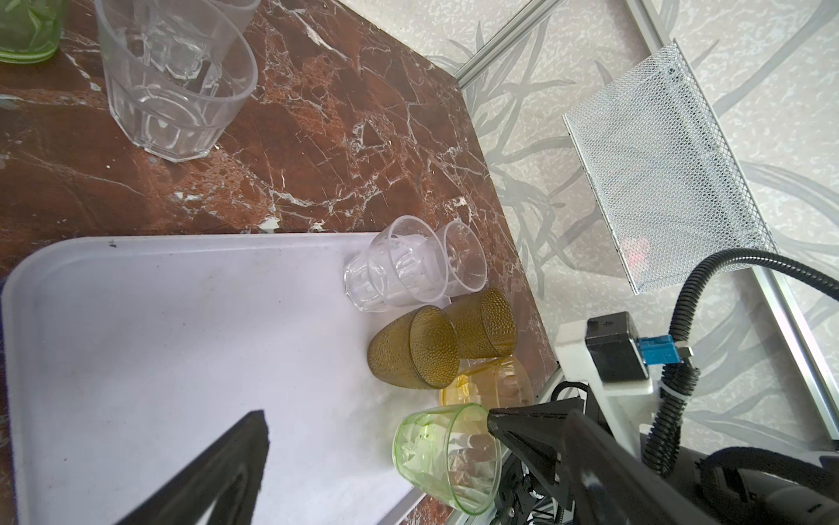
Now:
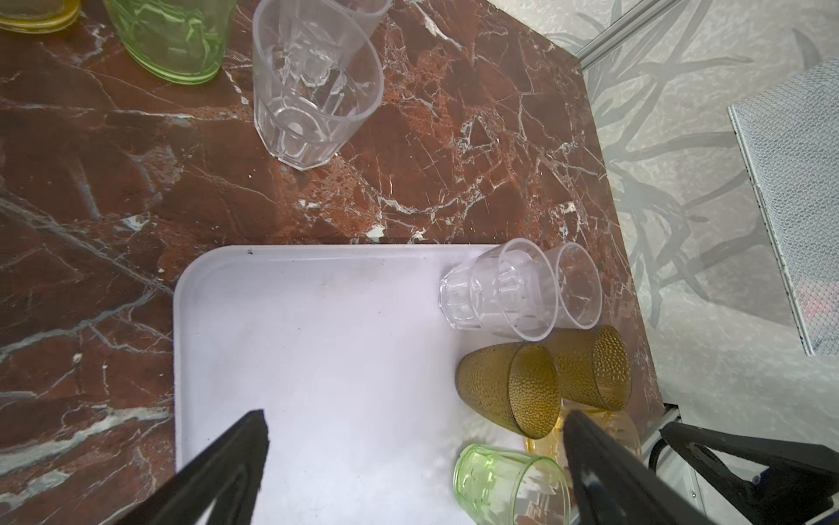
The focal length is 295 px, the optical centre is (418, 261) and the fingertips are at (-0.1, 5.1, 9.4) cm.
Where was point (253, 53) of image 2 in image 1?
[100, 31]
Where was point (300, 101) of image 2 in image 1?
[169, 93]
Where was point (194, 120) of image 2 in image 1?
[23, 103]
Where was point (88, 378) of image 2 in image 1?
out of view
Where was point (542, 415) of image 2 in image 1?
[444, 367]
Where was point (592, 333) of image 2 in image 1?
[480, 294]
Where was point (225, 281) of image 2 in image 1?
[79, 278]
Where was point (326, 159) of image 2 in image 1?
[204, 150]
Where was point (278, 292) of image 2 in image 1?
[154, 288]
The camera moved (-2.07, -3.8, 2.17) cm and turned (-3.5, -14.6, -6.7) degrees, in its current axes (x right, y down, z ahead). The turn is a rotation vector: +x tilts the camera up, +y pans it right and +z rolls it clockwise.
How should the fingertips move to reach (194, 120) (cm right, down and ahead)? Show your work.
Match in image 1: (23, 103)
Lens distortion: small
Corrected for the turn = (23, 103) rotated by (3.5, 14.6, 6.7) degrees = (189, 87)
Parallax in y = 87 - 120 = -33 px
Pixels from centre = 87 - 261 = -174 px
Depth = (focal length * move down - pixels from centre * move ahead) / parallax = (295 * (-3.8) - (-174) * 2.17) / (-33) = (-1121 - (-377.58)) / (-33) = -743.42 / (-33) = 22.5 cm
Right of the camera: about -17.1 cm
Down from the camera: about -10.1 cm
From the fingertips = (right, down, depth) - fingertips = (-17.1, -10.1, 22.5) - (-0.1, 5.1, 9.4) = (-17.0, -15.2, 13.1) cm
Between the fingers? no
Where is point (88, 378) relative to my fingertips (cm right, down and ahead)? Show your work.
Match in image 1: out of view, so can't triangulate
Estimated depth: about 16.8 cm
Right of the camera: about -18.9 cm
Down from the camera: about 6.2 cm
From the fingertips = (right, down, depth) - fingertips = (-18.9, 6.2, 16.8) - (-0.1, 5.1, 9.4) = (-18.8, 1.1, 7.4) cm
Between the fingers? no
